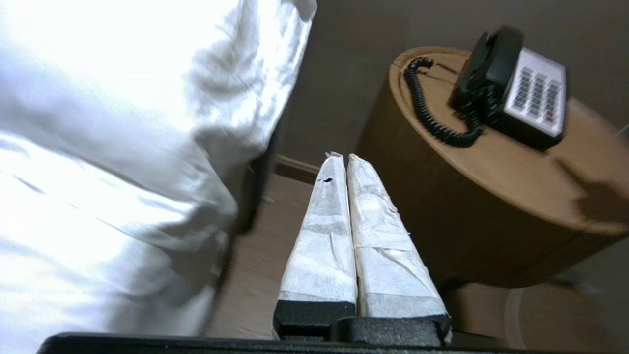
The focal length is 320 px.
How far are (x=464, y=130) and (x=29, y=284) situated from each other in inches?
17.82

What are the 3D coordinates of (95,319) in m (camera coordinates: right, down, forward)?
(-0.147, 0.091, 0.203)

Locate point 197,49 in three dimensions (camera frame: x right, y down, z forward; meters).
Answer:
(-0.108, -0.116, 0.279)

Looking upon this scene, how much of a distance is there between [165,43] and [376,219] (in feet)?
0.856

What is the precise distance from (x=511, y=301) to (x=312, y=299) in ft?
3.541

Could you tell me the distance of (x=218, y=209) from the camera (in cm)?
30.8

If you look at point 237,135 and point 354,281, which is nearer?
point 354,281

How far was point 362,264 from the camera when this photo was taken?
0.261ft

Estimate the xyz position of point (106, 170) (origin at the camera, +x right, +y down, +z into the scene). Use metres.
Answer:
(-0.169, -0.008, 0.248)

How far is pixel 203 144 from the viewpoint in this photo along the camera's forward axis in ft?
0.905

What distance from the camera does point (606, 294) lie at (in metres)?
0.991

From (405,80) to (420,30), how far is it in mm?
314

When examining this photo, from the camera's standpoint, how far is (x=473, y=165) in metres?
0.370

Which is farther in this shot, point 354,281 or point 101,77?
point 101,77

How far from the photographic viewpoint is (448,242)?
0.417m

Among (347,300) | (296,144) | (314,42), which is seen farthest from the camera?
(296,144)

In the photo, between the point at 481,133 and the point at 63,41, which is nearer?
the point at 63,41

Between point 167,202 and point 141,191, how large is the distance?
2.1cm

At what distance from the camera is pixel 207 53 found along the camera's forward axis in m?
0.286

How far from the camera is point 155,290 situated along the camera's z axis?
0.261m

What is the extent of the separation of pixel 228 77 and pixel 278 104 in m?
0.091

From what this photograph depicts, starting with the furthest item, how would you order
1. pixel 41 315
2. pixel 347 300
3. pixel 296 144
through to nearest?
pixel 296 144 > pixel 41 315 > pixel 347 300

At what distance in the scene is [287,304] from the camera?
2.81 inches
